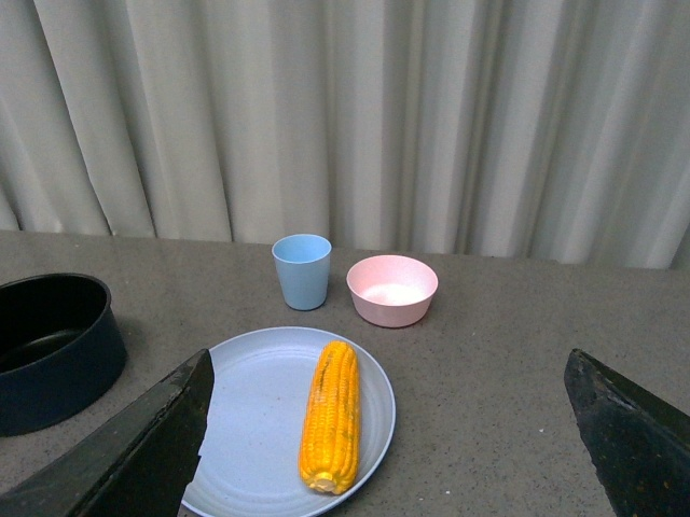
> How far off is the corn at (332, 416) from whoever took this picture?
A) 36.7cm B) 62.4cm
A
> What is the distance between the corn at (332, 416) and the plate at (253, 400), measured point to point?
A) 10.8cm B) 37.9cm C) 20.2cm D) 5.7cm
A
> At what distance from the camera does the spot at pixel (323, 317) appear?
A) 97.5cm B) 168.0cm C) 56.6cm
C
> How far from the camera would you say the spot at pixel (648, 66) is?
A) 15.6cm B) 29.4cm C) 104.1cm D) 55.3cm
D
